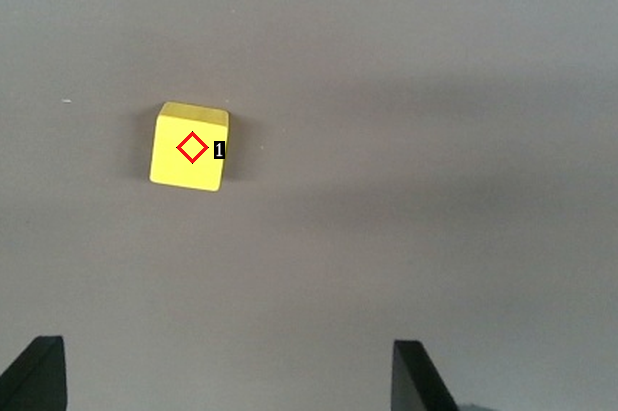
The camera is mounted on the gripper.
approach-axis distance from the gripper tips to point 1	22.8 cm
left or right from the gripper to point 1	left
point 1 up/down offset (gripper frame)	up by 3.7 cm
